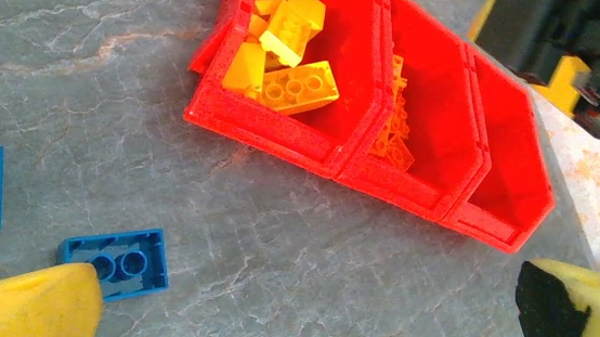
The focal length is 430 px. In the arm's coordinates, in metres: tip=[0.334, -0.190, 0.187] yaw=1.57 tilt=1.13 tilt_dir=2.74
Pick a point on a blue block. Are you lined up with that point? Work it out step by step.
Blue block: pixel (128, 260)
Spot straight below the gripper: (89, 331)
Gap right in the picture ~ 0.007 m
Gap up in the picture ~ 0.033 m
Picture right, in the arm's axes = (cos(yaw), sin(yaw)) = (cos(1.57), sin(1.57)) = (0.001, 1.000)
Picture up, in the arm's axes = (-sin(yaw), cos(yaw)) = (-1.000, 0.001)
Move = gap right * picture right + gap up * picture up = 0.007 * (0.001, 1.000) + 0.033 * (-1.000, 0.001) = (-0.033, 0.007) m
Goal = tip + move = (0.334, -0.190) + (-0.033, 0.007) = (0.301, -0.183) m
Distance to move = sqrt((-0.033)**2 + 0.007**2) = 0.034 m
Lined up (within 0.02 m)? 0.034 >= 0.02, so no
